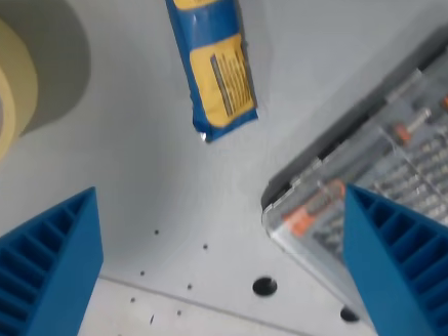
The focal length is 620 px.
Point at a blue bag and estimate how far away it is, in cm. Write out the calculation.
Location: (208, 38)
Opposite edges: (176, 42), (241, 27)
Size in the image = √((241 - 176)² + (42 - 27)²) = 67 px
Actual size ≈ 3.8 cm
Distance from the camera = focal length · actual size / size in the image = 620 · 3.8 / 67 = 35.2 cm
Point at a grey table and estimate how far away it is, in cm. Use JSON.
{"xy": [202, 280], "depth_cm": 45.2}
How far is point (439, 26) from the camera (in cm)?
37.3
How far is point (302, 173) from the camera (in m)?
0.40
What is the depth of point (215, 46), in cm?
35.0
